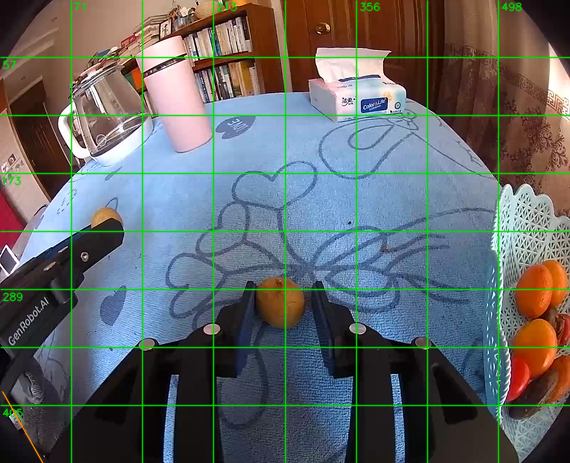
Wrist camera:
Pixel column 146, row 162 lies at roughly 0.27 meters from the camera.
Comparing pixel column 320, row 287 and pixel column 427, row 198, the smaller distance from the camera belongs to pixel column 320, row 287.
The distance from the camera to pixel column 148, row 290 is 0.14 meters.
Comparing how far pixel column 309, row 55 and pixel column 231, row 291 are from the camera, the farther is pixel column 309, row 55.
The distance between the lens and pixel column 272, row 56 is 0.84 meters.
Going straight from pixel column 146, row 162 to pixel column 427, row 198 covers 0.35 meters.
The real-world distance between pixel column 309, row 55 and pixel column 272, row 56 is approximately 0.19 meters.
